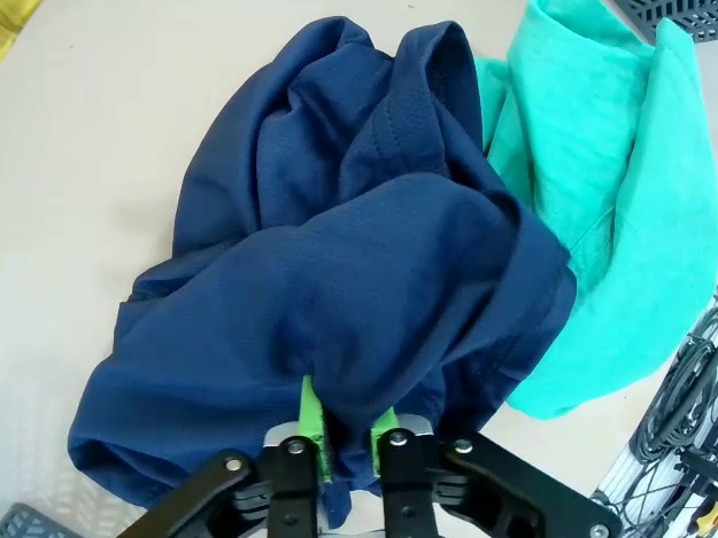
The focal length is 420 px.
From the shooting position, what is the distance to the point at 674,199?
140mm

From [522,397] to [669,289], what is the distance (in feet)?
0.30

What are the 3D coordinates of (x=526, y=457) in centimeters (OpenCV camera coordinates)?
(13.6, 15.2, 29.4)

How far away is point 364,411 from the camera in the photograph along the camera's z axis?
11.5 cm

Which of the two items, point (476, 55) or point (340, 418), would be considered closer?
point (340, 418)

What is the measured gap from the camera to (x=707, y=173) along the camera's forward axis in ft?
0.47

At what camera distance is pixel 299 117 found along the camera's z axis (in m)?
0.15

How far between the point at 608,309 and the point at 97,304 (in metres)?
0.26

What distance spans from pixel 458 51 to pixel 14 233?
0.26 m

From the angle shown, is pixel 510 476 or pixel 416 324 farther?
pixel 416 324

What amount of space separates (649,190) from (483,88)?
8.4cm

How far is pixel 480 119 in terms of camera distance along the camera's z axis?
15.5 cm

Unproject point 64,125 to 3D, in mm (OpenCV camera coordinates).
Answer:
(-167, -82, 184)

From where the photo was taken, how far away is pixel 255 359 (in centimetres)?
12.6

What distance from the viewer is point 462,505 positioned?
96 millimetres

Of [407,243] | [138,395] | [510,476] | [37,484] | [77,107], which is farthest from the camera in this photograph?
[37,484]

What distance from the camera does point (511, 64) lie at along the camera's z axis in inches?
5.98

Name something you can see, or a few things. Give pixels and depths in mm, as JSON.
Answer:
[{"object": "green cloth", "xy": [588, 189], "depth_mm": 145}, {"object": "navy cloth", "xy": [337, 282], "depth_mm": 117}]
